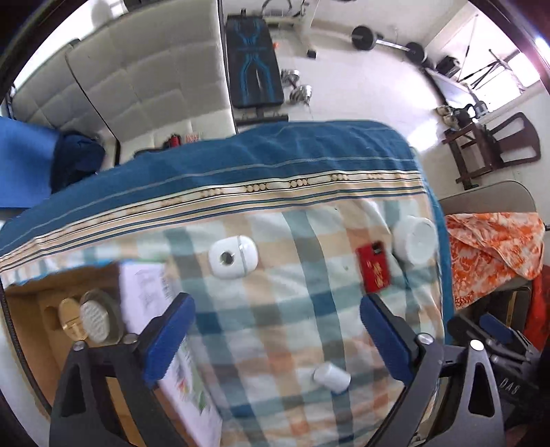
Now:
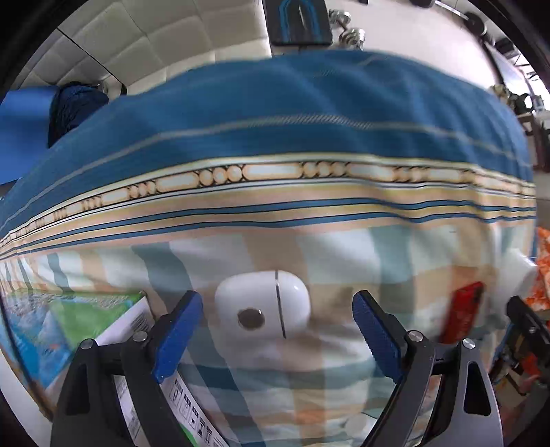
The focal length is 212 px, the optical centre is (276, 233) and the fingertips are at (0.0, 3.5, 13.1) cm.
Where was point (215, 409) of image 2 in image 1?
[206, 360]
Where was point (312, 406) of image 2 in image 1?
[279, 350]
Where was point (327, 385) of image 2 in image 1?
[283, 321]
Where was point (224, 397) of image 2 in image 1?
[213, 344]
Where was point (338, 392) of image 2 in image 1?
[294, 330]
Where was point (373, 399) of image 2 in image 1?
[328, 344]
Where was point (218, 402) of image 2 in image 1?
[208, 351]
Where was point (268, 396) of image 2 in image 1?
[243, 337]
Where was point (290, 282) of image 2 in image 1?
[246, 241]
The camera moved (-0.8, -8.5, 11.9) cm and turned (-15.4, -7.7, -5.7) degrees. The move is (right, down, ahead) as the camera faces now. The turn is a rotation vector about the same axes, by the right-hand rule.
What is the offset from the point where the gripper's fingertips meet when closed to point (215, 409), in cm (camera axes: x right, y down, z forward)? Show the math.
In image 1: (206, 360)
Lens distortion: too large to triangulate
Estimated depth ≈ 14.9 cm
Right of the camera ≈ -6.0 cm
Down from the camera ≈ 17.4 cm
Offset = (right, down, depth) − fingertips = (-6.0, 17.4, 14.9) − (0.0, 3.5, 13.1) = (-6.0, 13.9, 1.8) cm
Would closing now pinch that exact spot? no
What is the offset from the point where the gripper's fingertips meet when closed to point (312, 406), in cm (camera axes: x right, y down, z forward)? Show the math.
In image 1: (279, 350)
Lens distortion: too large to triangulate
Estimated depth ≈ 14.8 cm
Right of the camera ≈ 3.4 cm
Down from the camera ≈ 16.4 cm
Offset = (right, down, depth) − fingertips = (3.4, 16.4, 14.8) − (0.0, 3.5, 13.1) = (3.4, 12.9, 1.7) cm
Would closing now pinch that exact spot? no
